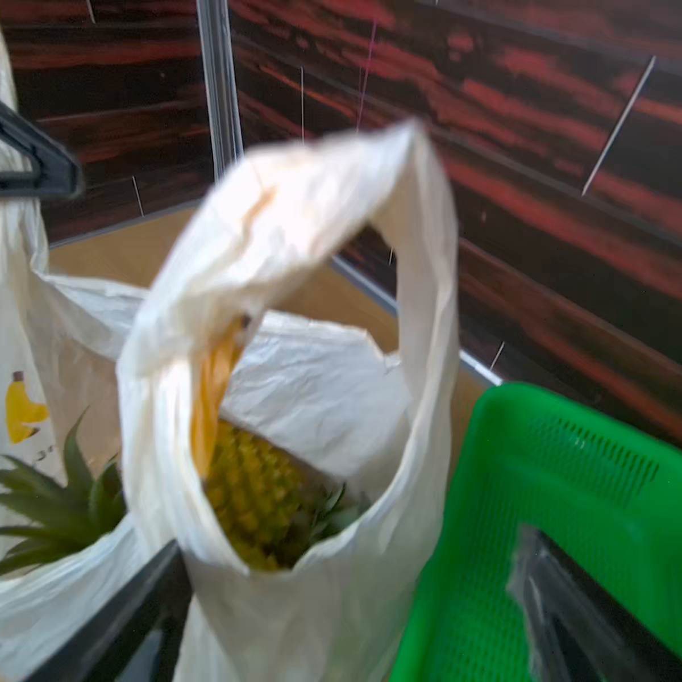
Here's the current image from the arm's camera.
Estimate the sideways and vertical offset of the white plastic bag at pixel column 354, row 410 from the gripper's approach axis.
0.2 centimetres right, 4.9 centimetres down
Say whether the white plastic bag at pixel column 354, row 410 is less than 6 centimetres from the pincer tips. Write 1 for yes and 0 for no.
0
